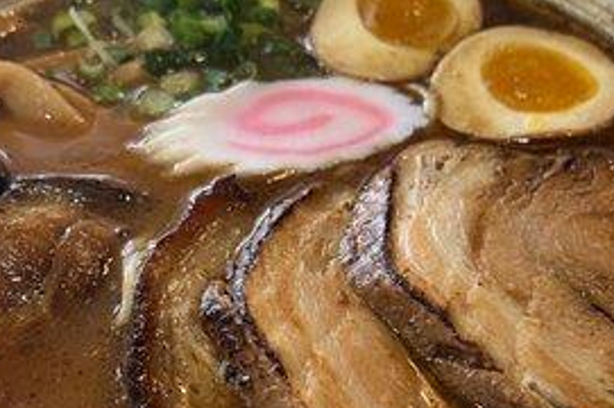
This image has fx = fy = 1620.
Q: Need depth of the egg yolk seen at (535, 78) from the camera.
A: 17.8 in
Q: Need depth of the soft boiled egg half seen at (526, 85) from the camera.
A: 17.7 in
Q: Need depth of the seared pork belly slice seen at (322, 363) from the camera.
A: 14.0 in
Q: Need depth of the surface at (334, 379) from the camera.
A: 13.9 in
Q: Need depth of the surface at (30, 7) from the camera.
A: 18.7 in
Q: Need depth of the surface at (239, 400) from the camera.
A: 14.1 in
